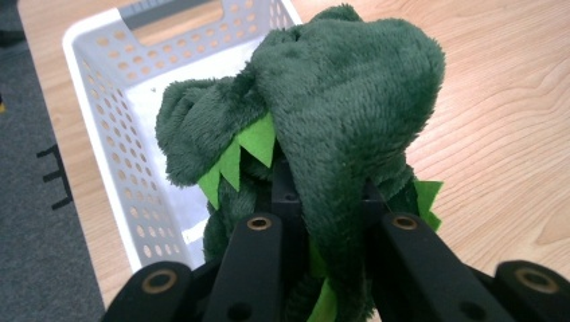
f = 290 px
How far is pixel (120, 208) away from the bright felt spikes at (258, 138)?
5.3in
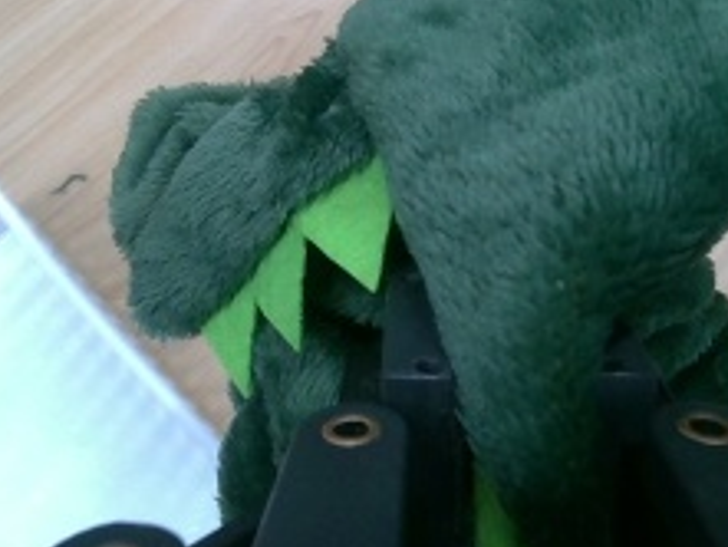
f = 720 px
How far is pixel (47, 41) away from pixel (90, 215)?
4.5in
